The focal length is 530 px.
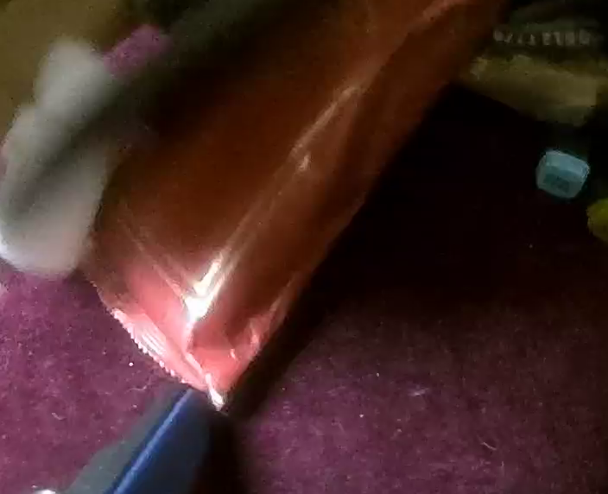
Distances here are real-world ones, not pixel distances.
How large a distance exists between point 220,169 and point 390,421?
0.064m

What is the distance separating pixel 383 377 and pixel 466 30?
80mm

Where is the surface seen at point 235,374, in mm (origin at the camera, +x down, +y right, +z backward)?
(26, -15, -109)

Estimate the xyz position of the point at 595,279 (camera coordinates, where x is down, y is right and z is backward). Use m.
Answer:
(0.008, 0.071, -0.116)

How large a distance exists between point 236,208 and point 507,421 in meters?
0.072

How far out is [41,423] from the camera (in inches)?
5.00

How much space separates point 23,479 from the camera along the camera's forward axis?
0.391 ft

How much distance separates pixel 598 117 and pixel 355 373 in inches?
3.16

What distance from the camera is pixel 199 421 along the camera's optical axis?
0.109 metres

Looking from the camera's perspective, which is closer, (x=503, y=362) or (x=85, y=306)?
(x=503, y=362)

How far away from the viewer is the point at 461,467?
0.333 feet

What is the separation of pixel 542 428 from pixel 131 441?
0.084m

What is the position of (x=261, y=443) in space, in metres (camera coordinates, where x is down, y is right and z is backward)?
(0.044, -0.011, -0.114)

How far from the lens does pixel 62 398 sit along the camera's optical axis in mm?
130

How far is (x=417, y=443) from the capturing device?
10.6cm

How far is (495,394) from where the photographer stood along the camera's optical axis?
10.8cm

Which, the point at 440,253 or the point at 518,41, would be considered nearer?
the point at 518,41

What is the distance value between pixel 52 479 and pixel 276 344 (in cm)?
7.2

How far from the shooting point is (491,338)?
115 millimetres

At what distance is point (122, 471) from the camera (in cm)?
8.4
